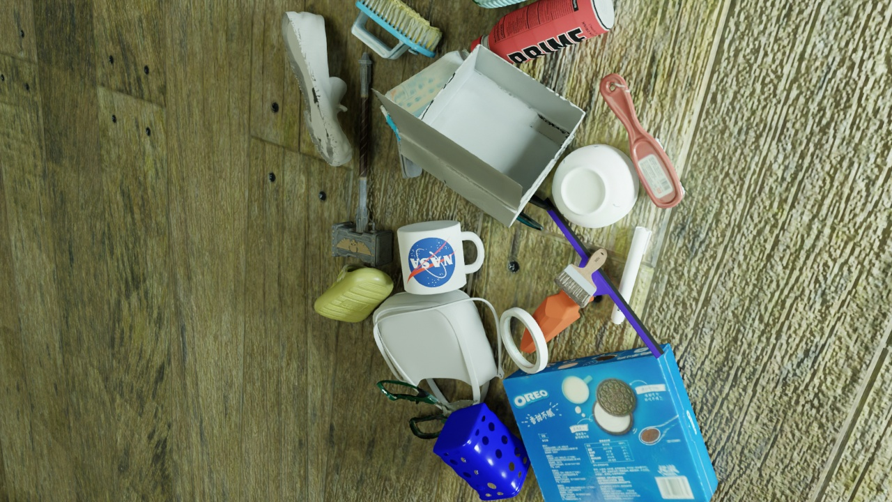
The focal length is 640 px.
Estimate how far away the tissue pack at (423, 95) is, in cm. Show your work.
Opposite edges: (465, 49), (393, 131)
Physical size across the view ~ 14.7 cm
Size in pixels = sqrt((465 - 393)**2 + (131 - 49)**2) = 109 px
Depth = focal length * physical size / size in pixels = 640 * 14.7 / 109 = 86.3 cm
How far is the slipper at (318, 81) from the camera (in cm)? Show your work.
Opposite edges: (301, 11), (342, 165)
Physical size across the view ~ 24.2 cm
Size in pixels = sqrt((342 - 301)**2 + (165 - 11)**2) = 159 px
Depth = focal length * physical size / size in pixels = 640 * 24.2 / 159 = 97.4 cm
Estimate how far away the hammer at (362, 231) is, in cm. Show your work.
Opposite edges: (365, 54), (365, 264)
Physical size across the view ~ 32.8 cm
Size in pixels = 264 - 54 = 210 px
Depth = focal length * physical size / size in pixels = 640 * 32.8 / 210 = 100.0 cm
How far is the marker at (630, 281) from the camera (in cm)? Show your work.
Opposite edges: (644, 227), (616, 324)
Physical size across the view ~ 12.8 cm
Size in pixels = sqrt((644 - 616)**2 + (324 - 227)**2) = 101 px
Depth = focal length * physical size / size in pixels = 640 * 12.8 / 101 = 81.1 cm
